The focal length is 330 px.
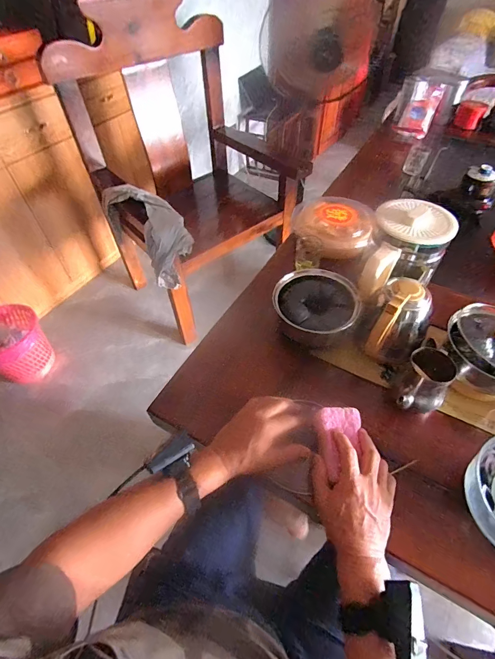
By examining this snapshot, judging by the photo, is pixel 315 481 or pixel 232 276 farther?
pixel 232 276

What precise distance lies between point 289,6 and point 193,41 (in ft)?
3.518

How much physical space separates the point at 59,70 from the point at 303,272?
1.117 m

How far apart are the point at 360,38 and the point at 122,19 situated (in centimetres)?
163.6

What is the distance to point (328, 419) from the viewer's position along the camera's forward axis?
0.534 meters

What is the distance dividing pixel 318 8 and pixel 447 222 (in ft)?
6.272

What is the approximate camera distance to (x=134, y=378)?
1.477 meters

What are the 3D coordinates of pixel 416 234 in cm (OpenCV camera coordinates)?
(31.7, -17.9, 63.0)

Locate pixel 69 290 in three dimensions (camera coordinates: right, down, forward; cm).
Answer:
(-91.5, -20.3, 172.4)

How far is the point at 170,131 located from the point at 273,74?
1234mm

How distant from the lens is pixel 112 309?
161.7 cm

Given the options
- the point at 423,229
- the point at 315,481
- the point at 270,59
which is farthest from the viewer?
the point at 270,59

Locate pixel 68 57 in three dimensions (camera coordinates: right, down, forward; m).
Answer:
(-0.584, -0.889, 1.091)

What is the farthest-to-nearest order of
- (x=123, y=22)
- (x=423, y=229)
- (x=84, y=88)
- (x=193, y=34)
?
(x=84, y=88) > (x=193, y=34) > (x=123, y=22) > (x=423, y=229)

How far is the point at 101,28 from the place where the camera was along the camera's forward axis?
3.582ft

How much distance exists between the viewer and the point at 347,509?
450 mm

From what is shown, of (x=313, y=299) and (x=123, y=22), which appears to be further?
(x=123, y=22)

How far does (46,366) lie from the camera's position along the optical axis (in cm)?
137.5

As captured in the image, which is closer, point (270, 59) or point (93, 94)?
point (93, 94)

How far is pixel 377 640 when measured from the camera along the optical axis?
363 millimetres

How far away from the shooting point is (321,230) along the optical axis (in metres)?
0.843

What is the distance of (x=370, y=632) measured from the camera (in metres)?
0.370

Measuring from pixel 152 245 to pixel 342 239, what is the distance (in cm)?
57.3
